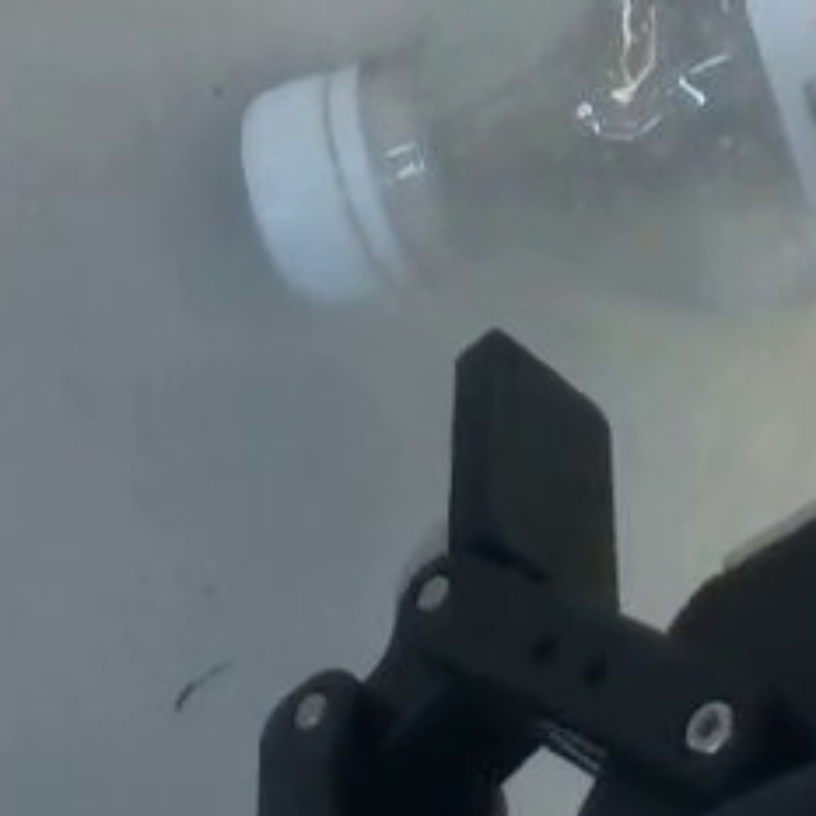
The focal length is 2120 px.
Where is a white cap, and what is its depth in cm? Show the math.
Position in the image: (309, 166)
Edge pixels: (291, 80), (346, 301)
Span in the image = √((346 - 291)² + (301 - 80)²) = 228 px
Real span ≈ 3.1 cm
Depth = focal length × real span / span in the image = 2120 × 3.1 / 228 = 28.8 cm
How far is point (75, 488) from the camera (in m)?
0.37
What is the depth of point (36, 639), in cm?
39.2
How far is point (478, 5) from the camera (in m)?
0.30
